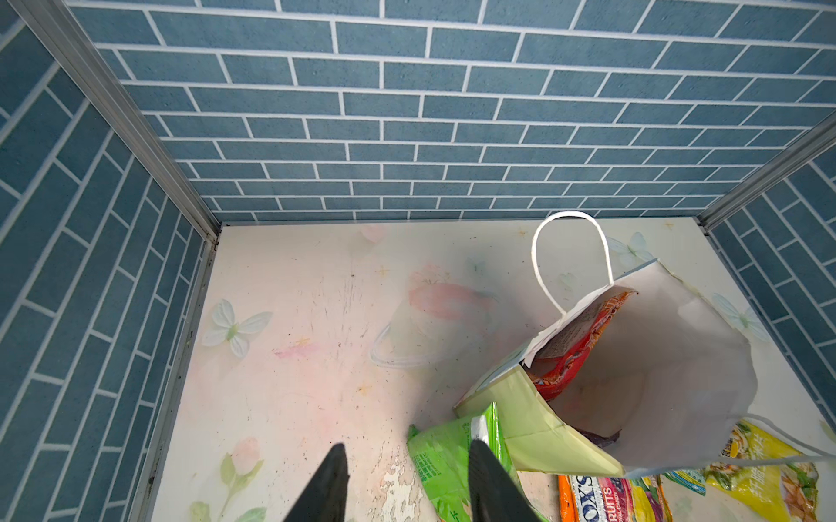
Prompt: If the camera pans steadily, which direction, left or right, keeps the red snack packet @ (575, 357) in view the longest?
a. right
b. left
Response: a

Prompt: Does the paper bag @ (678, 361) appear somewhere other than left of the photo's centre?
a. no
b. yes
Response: b

